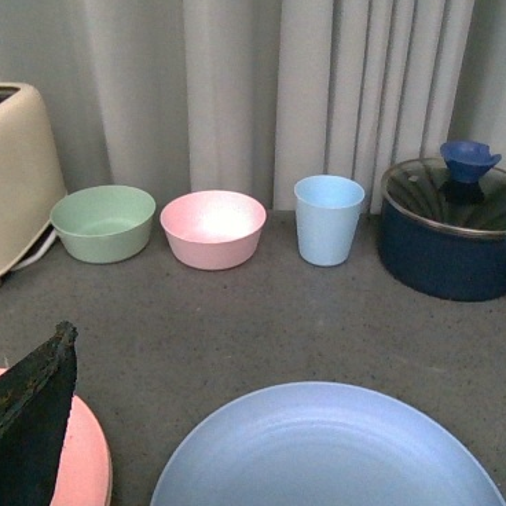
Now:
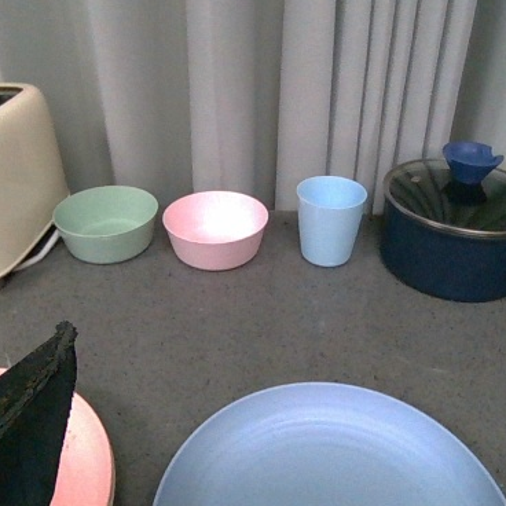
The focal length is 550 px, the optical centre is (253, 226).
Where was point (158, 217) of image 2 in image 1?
[156, 217]
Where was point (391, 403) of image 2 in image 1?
[388, 402]
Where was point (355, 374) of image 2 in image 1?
[353, 374]
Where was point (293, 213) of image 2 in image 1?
[291, 213]
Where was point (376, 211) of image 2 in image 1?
[373, 210]
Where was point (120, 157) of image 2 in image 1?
[117, 156]
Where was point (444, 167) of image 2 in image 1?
[442, 166]
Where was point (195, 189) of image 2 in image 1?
[193, 188]
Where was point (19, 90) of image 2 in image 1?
[16, 89]
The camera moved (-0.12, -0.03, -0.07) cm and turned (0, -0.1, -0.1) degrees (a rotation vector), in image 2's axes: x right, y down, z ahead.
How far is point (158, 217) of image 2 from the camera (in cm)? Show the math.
Same point in image 1: (156, 217)
Lens distortion: small
With the camera's turn undone = (156, 217) rotated by (0, 0.1, 0.1) degrees = (157, 217)
Parallax in x = 157 - 158 = -1 px, too small to triangulate
Depth ≈ 70.2 cm
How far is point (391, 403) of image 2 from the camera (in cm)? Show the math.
Same point in image 1: (388, 402)
Lens distortion: small
With the camera's turn undone = (388, 402) rotated by (0, 0.1, 0.1) degrees = (389, 402)
Parallax in x = 389 - 391 = -2 px, too small to triangulate
Depth ≈ 40.9 cm
